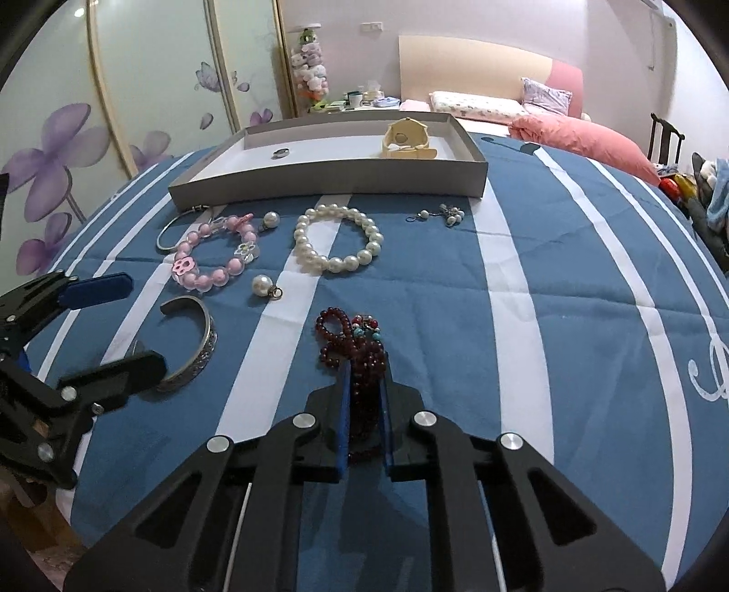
How far away from the viewer does the spot at pixel 492,130 sit in m?

The camera sees the spot at pixel 492,130 at a depth of 1.255 metres.

Which would the camera see as farther away: the spot at pixel 284,403 or the spot at pixel 299,448?

As for the spot at pixel 284,403 and the spot at pixel 299,448, the farther away is the spot at pixel 284,403.

Depth estimate for the spot at pixel 555,90, please. [m]

The depth of the spot at pixel 555,90 is 1.279 metres.

Please report the distance between the lens and the spot at pixel 298,301. [m]

The depth of the spot at pixel 298,301 is 0.162 metres.

I need the actual distance from the spot at pixel 460,416 to the spot at pixel 492,130, not the on-screen one. [m]

distance from the spot at pixel 460,416 to the spot at pixel 492,130 is roughly 1.652 metres

Measure how far the spot at pixel 284,403 and the spot at pixel 299,448 are from each other. [m]

The Euclidean distance from the spot at pixel 284,403 to the spot at pixel 299,448 measures 0.056 metres.

How far are the spot at pixel 212,217 and the spot at pixel 298,301 from each other in m?

The distance of the spot at pixel 212,217 from the spot at pixel 298,301 is about 0.159 metres.

